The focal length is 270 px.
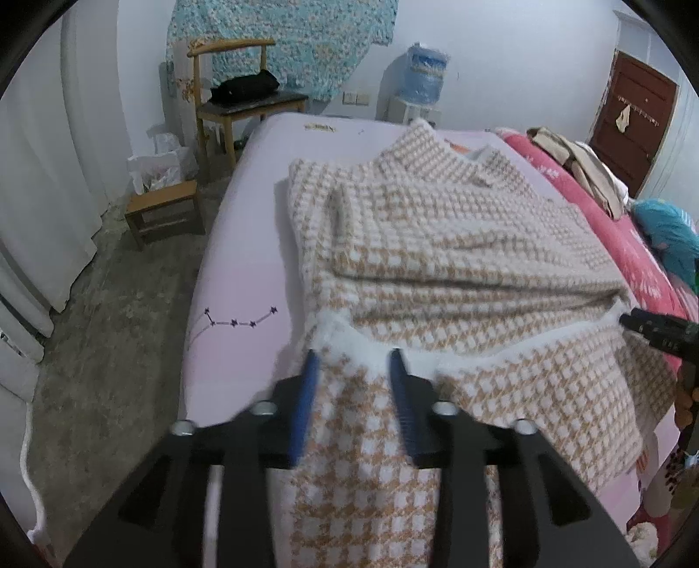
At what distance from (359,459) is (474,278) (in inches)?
5.70

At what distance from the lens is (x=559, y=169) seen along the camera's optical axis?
17.68 inches

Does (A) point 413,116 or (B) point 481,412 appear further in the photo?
(A) point 413,116

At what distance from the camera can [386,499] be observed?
10.3cm

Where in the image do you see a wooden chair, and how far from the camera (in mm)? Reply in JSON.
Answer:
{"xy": [245, 101], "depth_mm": 821}

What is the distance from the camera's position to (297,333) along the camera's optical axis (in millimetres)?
176

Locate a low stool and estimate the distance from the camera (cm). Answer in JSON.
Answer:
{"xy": [163, 196], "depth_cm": 75.5}

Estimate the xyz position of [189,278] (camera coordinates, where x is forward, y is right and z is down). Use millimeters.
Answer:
(780, -531, -51)

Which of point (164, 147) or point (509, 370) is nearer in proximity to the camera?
point (509, 370)

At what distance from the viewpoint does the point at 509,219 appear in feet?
0.781

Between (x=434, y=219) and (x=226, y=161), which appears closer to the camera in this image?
(x=434, y=219)

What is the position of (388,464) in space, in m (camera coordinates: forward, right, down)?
(0.115, 0.019, 0.086)

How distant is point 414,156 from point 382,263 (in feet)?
0.721

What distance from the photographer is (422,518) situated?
0.326 feet

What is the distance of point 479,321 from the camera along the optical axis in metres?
0.182

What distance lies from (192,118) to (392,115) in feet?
4.106

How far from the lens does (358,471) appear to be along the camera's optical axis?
108 millimetres

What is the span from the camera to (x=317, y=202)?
0.227 meters

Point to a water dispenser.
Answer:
[422,79]

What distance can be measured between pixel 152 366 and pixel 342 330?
72.3 cm
